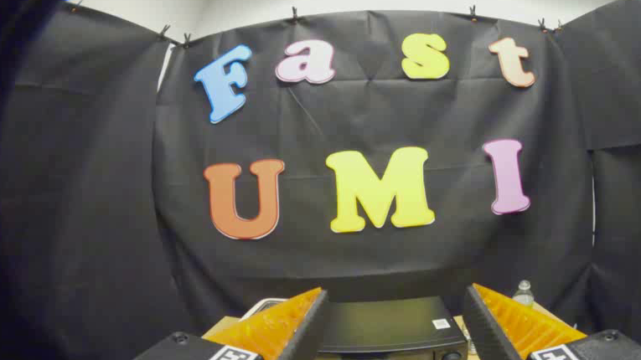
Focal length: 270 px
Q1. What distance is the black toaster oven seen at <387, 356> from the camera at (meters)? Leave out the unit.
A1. 0.362

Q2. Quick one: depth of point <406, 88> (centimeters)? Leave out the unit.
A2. 90.7

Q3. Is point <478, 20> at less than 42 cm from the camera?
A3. no

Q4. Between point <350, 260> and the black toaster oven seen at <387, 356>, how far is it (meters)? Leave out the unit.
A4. 0.479

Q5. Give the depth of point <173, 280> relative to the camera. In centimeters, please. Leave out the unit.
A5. 90.4

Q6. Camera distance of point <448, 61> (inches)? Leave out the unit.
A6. 35.3

